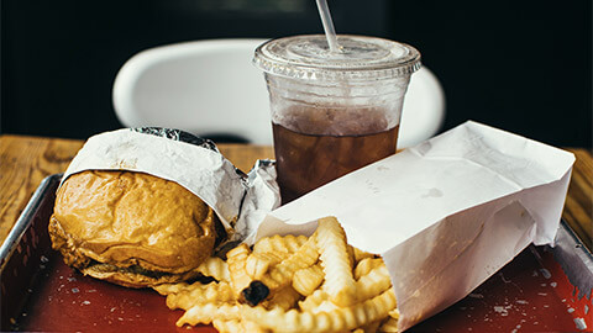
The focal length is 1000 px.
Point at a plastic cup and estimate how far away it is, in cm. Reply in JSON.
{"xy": [332, 105], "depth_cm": 65.7}
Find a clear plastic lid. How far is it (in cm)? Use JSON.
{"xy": [340, 63], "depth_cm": 63.8}
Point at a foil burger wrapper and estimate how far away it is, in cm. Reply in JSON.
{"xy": [187, 172], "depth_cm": 61.5}
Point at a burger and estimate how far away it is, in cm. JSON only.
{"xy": [131, 227], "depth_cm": 58.4}
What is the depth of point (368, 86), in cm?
65.3
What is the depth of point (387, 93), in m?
0.664
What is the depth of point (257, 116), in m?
0.982
